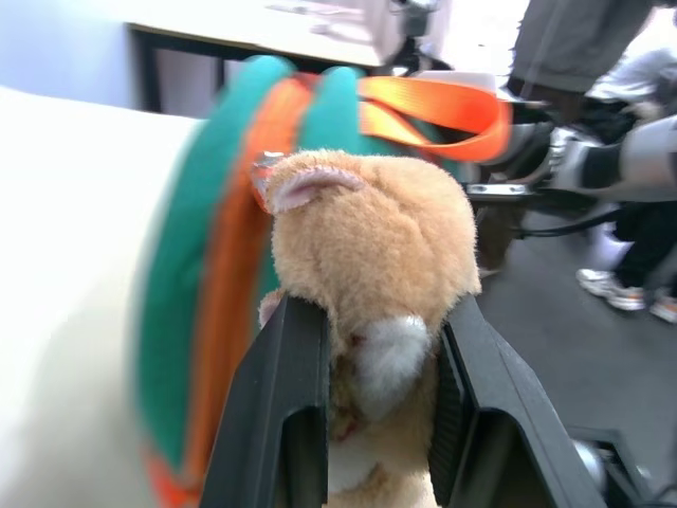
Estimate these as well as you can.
* **d(the spot at pixel (x=278, y=180), the plush charm at (x=371, y=242)):** 2.2 cm.
* **the plush charm at (x=371, y=242) camera distance:** 7.3 cm.
* **estimated 3D distance, the spot at pixel (x=326, y=379) to the spot at pixel (x=362, y=239):** 2.5 cm.
* **the spot at pixel (x=432, y=287)–the spot at pixel (x=412, y=365) distance:** 1.4 cm.
* **the spot at pixel (x=412, y=365) camera range:** 7.1 cm.
